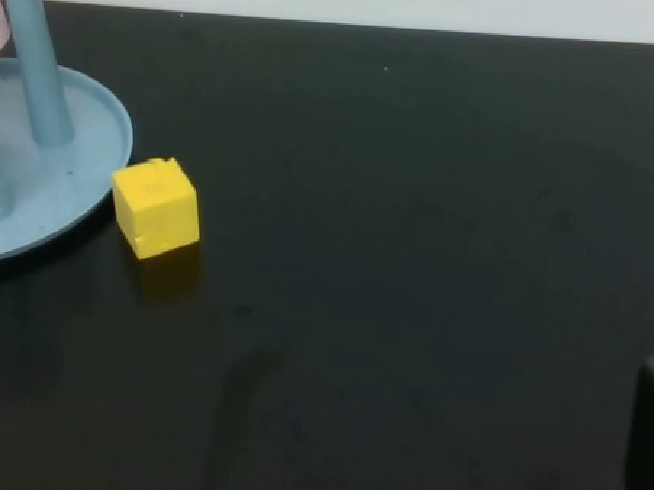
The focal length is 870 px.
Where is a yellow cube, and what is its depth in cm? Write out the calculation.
Location: (154, 194)
Opposite edges: (143, 164), (172, 250)
Apparent size = sqrt((172 - 143)^2 + (250 - 164)^2) = 91 px
True size: about 4.8 cm
Depth = focal length * true size / apparent size = 870 * 4.8 / 91 = 45.9 cm
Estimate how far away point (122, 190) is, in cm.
44.1
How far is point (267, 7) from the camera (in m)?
0.66
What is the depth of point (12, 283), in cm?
42.7
